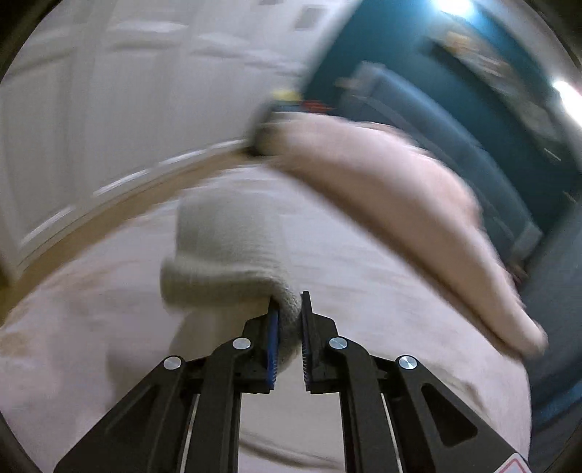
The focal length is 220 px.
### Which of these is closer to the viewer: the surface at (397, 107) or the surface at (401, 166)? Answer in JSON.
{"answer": "surface at (401, 166)"}

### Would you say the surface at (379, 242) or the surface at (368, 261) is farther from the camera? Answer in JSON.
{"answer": "surface at (379, 242)"}

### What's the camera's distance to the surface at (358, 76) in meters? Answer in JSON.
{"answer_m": 1.214}

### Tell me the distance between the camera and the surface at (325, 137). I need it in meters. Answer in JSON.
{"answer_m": 0.604}

